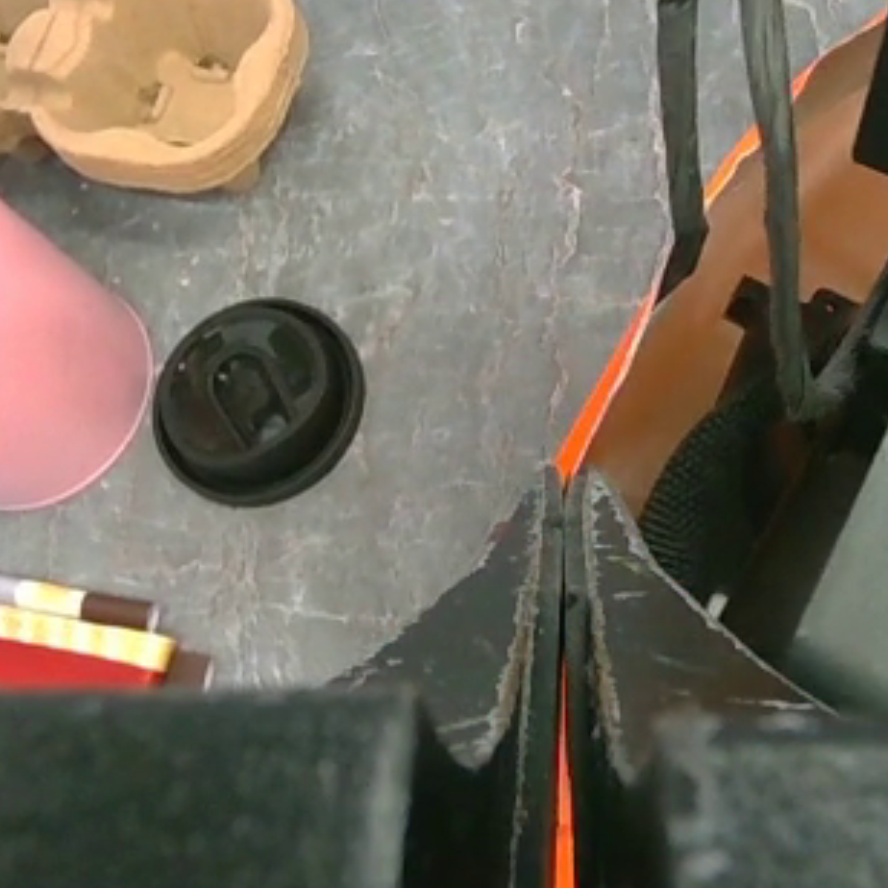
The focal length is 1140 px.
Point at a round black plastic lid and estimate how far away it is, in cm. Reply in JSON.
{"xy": [258, 405], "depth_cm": 45.3}
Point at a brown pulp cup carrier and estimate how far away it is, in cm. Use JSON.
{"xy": [154, 67], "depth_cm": 51.5}
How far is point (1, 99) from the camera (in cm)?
52.1
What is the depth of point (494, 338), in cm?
47.2
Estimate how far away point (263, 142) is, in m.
0.468
